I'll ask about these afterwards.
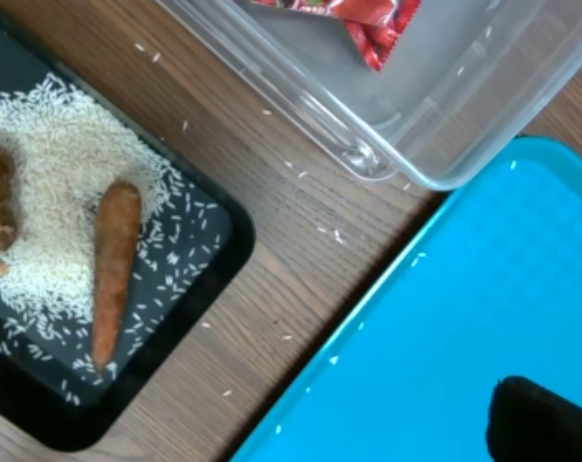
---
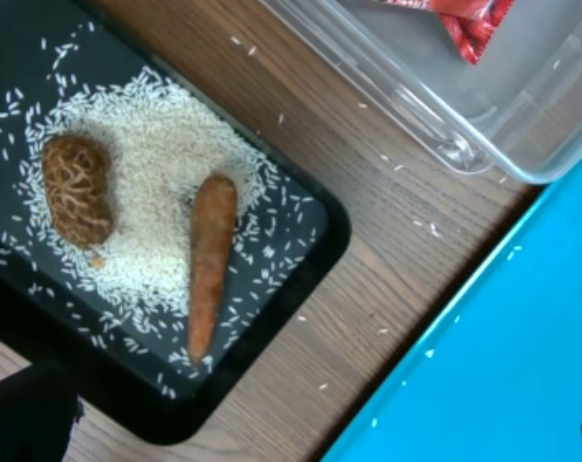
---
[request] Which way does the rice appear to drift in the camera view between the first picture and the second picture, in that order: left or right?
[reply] right
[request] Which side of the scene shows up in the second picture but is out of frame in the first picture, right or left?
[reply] left
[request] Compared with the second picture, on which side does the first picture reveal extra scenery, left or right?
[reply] right
